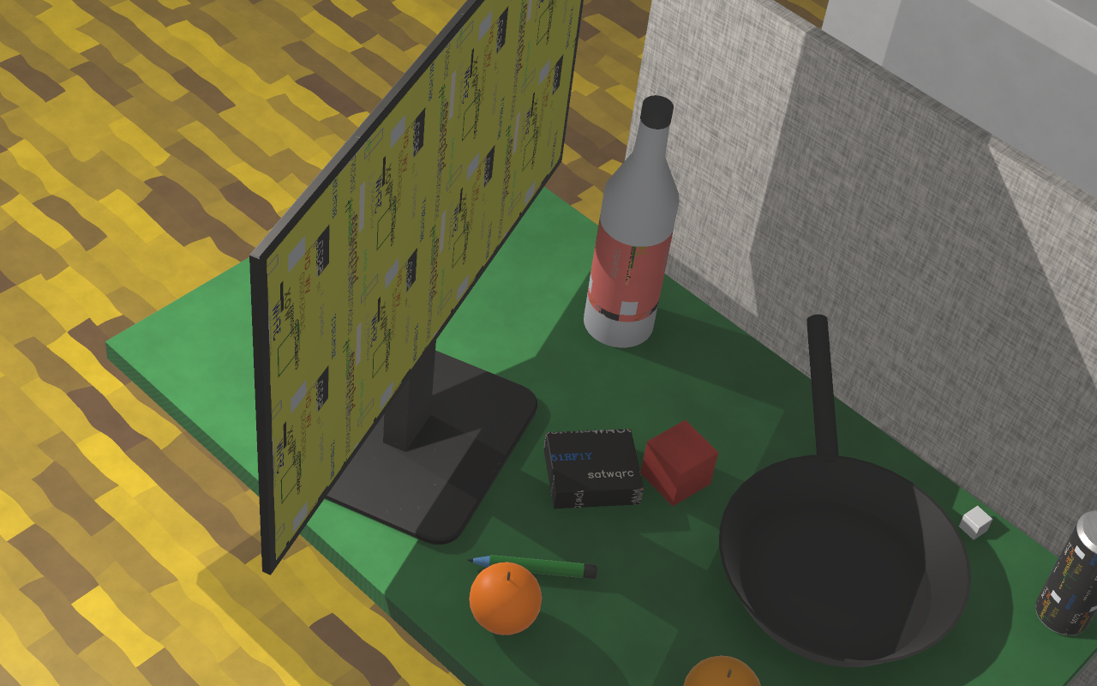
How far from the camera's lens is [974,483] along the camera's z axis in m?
2.272

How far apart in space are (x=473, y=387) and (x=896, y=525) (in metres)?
0.446

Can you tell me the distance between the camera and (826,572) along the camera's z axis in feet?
5.511

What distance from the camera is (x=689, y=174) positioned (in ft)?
7.768

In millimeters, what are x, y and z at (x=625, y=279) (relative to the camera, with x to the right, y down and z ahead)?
(78, -65, 1785)

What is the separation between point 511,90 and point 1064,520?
1.026 m

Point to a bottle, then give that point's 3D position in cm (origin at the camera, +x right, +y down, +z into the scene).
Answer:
(634,236), at (8.6, -10.6, 174.0)

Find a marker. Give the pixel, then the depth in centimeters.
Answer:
(542, 566), 164.2 centimeters

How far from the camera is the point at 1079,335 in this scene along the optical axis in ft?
6.638

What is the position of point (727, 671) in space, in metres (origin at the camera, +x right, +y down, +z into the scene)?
(0.156, 0.286, 1.520)

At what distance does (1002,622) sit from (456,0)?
7.796 ft

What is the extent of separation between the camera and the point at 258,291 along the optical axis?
1.201 m

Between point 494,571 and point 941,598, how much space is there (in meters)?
0.431

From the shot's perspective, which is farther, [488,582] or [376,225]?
[488,582]

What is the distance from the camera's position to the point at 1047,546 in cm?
223.5

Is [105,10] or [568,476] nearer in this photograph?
[568,476]

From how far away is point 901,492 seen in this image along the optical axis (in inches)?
67.59

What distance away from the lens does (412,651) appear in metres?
2.621
